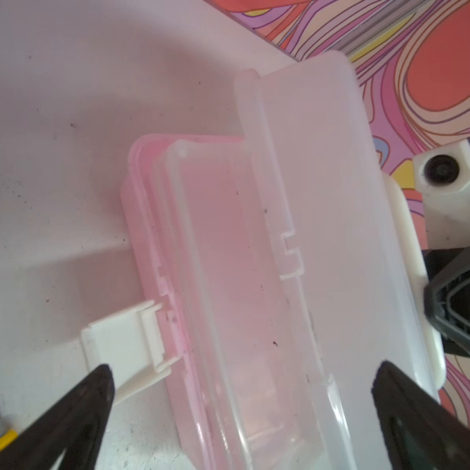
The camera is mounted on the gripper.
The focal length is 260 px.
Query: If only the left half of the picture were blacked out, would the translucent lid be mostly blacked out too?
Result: No
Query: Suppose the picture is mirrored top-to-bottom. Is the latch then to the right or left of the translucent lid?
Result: Left
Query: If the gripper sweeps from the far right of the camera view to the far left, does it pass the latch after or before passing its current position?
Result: After
